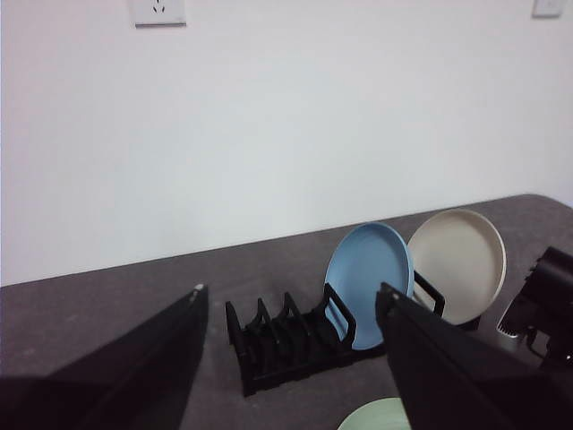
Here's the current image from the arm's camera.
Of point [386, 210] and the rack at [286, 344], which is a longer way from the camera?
point [386, 210]
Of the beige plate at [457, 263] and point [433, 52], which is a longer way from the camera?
point [433, 52]
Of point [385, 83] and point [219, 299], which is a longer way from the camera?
point [385, 83]
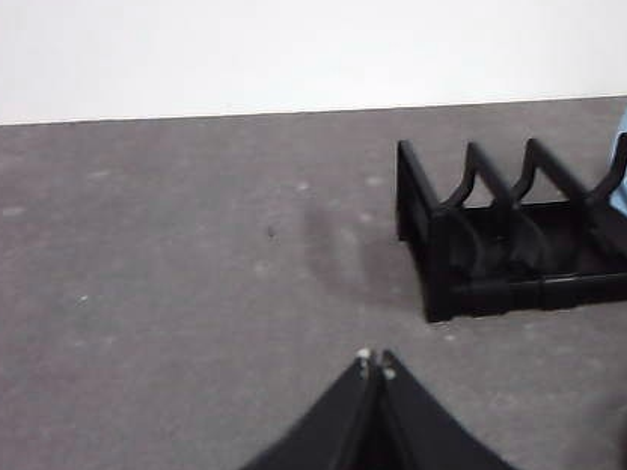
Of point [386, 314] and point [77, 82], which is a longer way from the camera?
point [77, 82]
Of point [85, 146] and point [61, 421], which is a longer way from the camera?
point [85, 146]
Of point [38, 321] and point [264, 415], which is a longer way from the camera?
point [38, 321]
